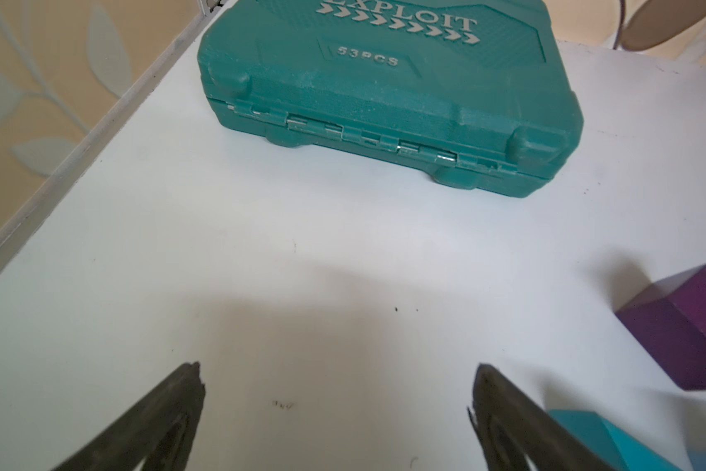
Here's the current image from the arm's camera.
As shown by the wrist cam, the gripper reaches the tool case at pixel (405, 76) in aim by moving up.
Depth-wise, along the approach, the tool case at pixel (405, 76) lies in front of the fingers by 126 mm.
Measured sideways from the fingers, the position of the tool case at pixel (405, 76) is 42 mm to the right.
